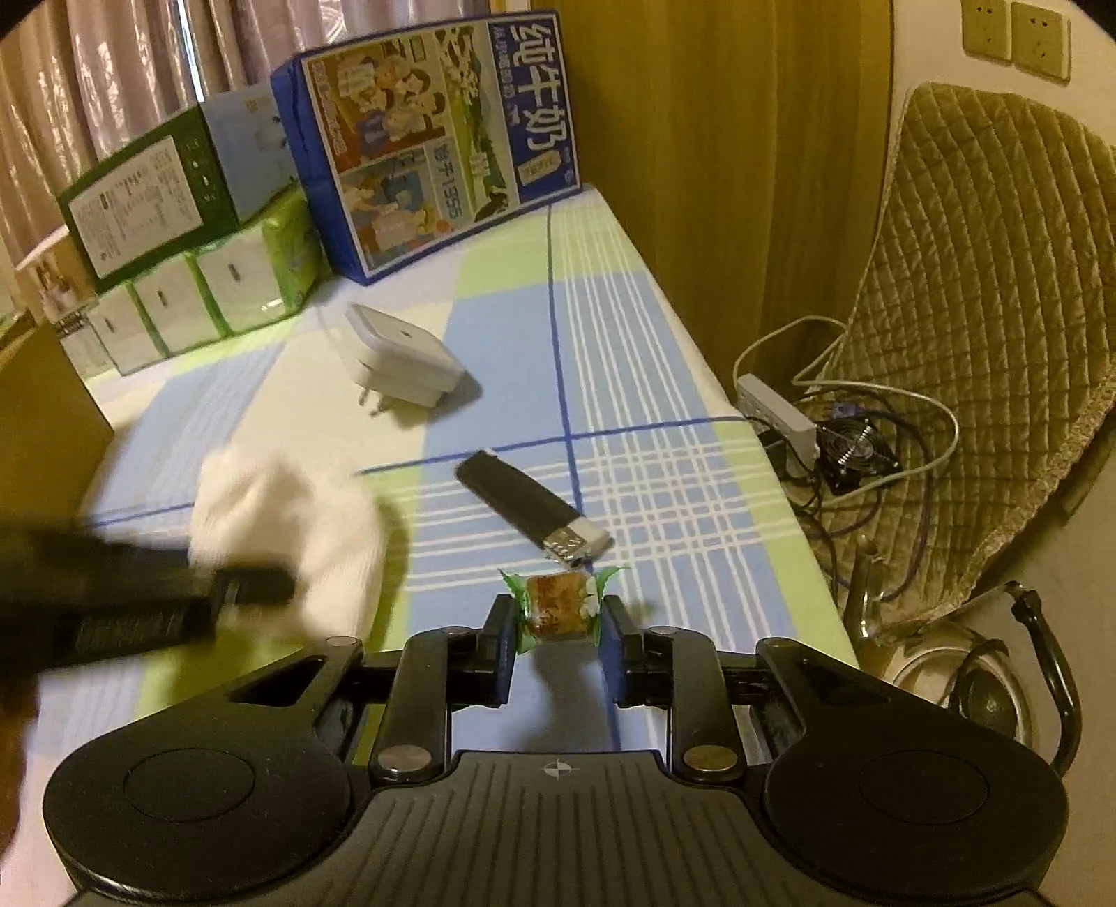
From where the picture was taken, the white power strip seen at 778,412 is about 602 mm away.
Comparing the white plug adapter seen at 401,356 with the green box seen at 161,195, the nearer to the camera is the white plug adapter.
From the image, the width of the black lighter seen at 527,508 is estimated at 24 mm.
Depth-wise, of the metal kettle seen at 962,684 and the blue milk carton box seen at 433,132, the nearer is the metal kettle.
